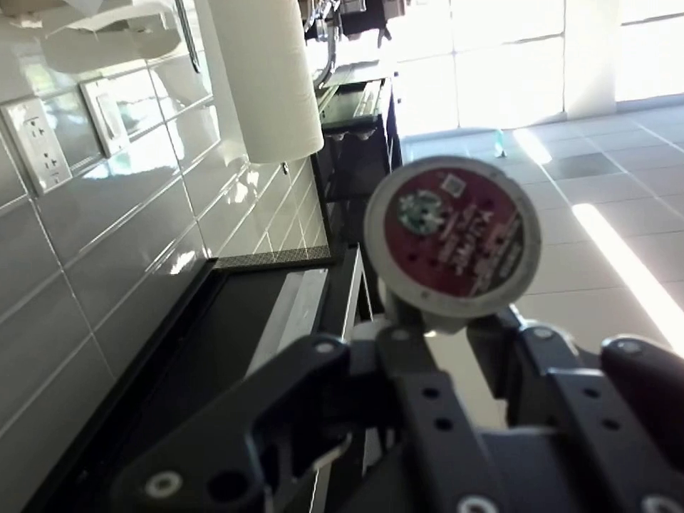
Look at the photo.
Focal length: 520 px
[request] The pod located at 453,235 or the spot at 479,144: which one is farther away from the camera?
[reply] The spot at 479,144 is farther.
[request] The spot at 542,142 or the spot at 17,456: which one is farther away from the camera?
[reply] The spot at 542,142 is farther.
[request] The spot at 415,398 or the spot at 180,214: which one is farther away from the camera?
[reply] The spot at 180,214 is farther.
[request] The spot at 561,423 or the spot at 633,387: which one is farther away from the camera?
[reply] The spot at 633,387 is farther.
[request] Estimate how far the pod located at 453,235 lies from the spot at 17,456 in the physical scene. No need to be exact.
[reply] Roughly 25 inches in a straight line.
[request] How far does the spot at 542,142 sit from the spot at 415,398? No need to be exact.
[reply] Estimated: 177 inches.
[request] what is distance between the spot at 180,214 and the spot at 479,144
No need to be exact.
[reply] My estimate is 150 inches.
